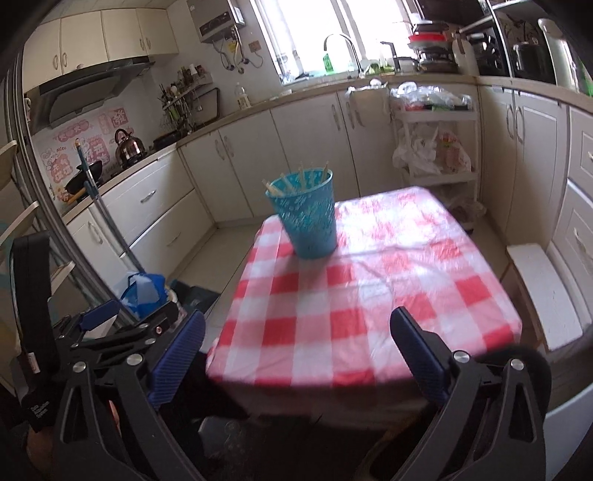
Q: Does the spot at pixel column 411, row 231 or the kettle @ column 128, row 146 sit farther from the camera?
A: The kettle @ column 128, row 146.
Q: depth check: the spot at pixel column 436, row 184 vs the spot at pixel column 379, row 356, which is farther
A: The spot at pixel column 436, row 184.
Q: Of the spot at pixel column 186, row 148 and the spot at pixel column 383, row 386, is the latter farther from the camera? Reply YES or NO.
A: NO.
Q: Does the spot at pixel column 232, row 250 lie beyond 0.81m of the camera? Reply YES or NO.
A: YES.
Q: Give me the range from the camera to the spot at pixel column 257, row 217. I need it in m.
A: 1.590m.
